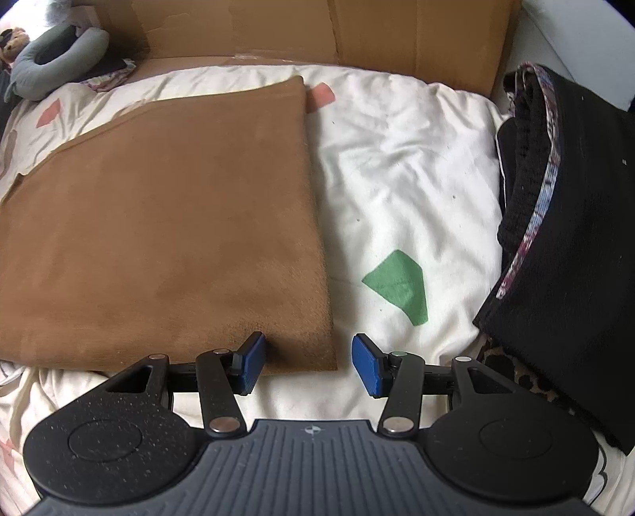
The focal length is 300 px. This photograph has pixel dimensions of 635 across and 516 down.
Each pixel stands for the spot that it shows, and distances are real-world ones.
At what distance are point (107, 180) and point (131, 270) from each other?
0.475 feet

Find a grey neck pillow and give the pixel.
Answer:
(52, 59)

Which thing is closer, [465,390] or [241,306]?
[465,390]

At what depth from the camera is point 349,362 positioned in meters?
0.176

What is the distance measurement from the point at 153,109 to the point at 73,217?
17.1 cm

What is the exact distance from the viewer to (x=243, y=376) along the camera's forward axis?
0.309 feet

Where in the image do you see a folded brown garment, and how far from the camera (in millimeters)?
(166,222), 232 millimeters

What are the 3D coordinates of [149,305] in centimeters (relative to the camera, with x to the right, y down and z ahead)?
(-12.5, 2.7, 19.9)

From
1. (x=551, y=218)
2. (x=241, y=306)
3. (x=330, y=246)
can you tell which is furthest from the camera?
(x=330, y=246)

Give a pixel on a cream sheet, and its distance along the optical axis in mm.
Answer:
(404, 167), 245 mm

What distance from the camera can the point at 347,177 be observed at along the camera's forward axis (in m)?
0.245

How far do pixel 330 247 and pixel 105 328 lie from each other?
193mm

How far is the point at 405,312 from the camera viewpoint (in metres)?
0.188

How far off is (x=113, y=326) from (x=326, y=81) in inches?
13.82

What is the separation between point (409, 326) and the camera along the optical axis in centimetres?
18.4

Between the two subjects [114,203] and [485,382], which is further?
[114,203]

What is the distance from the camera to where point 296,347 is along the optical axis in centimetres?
17.2

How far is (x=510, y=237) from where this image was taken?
0.149 m

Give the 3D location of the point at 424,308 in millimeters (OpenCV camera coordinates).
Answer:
(74, 26, 190)

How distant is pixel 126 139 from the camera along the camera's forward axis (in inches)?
11.54
